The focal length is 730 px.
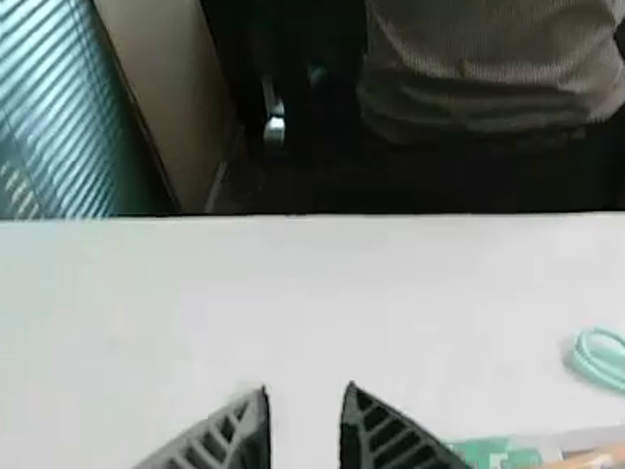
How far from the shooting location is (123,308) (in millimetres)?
588

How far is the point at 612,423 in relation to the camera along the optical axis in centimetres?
43.1

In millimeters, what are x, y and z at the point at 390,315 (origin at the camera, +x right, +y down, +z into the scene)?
(58, 59, 532)

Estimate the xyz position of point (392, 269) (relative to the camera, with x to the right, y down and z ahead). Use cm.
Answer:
(6.3, 2.8, 57.2)

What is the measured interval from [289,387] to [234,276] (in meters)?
0.133

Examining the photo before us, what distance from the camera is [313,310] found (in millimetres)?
550

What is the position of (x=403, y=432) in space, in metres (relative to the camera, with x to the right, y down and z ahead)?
(0.015, 0.032, 0.115)

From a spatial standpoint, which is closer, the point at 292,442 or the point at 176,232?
the point at 292,442

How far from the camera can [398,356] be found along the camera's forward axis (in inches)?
19.63

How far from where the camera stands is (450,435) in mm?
442

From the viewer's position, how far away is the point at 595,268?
21.18 inches

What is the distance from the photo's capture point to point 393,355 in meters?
0.501

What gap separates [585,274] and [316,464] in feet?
0.805

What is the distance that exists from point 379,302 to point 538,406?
144 millimetres

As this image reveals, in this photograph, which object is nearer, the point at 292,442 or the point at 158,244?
the point at 292,442

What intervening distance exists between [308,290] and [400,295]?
0.237ft

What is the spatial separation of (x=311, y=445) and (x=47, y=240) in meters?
0.357

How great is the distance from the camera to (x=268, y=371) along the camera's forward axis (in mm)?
507

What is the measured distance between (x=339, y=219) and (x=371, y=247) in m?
0.050

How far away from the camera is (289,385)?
0.494 m
